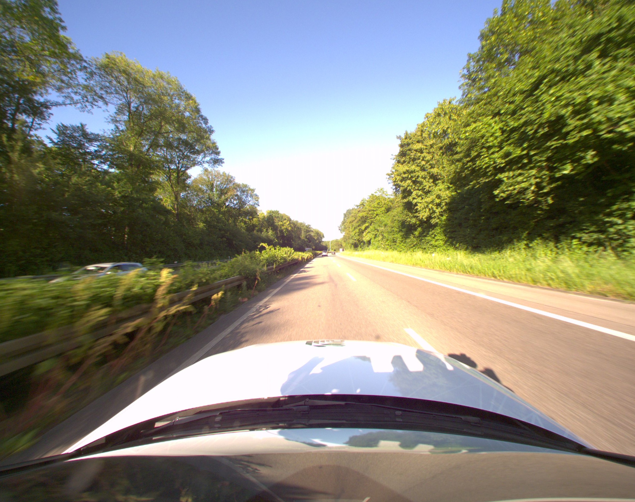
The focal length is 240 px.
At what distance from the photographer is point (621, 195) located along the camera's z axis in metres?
9.68

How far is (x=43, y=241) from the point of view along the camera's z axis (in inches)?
635

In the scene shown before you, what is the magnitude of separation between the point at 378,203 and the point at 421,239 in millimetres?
37481

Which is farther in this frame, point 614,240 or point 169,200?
point 169,200

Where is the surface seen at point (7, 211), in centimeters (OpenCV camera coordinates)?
(-1982, -239, 1500)

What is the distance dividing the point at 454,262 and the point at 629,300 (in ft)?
35.3

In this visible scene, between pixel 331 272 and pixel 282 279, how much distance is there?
498 centimetres

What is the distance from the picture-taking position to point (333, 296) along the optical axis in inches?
316

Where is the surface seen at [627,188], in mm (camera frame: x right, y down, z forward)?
(11956, -2344, 9301)

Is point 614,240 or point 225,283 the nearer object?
point 225,283

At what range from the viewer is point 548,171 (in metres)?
9.87

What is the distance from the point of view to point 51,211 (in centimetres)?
1653

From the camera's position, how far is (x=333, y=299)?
7579 millimetres

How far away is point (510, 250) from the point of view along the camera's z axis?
49.7ft

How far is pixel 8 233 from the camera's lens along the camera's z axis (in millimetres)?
13899

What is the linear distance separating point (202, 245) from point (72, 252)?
71.3ft

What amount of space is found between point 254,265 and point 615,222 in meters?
14.9

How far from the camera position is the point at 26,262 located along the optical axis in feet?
49.5

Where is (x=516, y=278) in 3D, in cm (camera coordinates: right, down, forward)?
(844, 124, 1034)

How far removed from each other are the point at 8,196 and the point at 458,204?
3215 centimetres

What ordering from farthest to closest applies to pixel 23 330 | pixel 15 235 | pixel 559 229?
1. pixel 15 235
2. pixel 559 229
3. pixel 23 330

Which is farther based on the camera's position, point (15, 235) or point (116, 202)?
point (116, 202)

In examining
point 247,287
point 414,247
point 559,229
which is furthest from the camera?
point 414,247
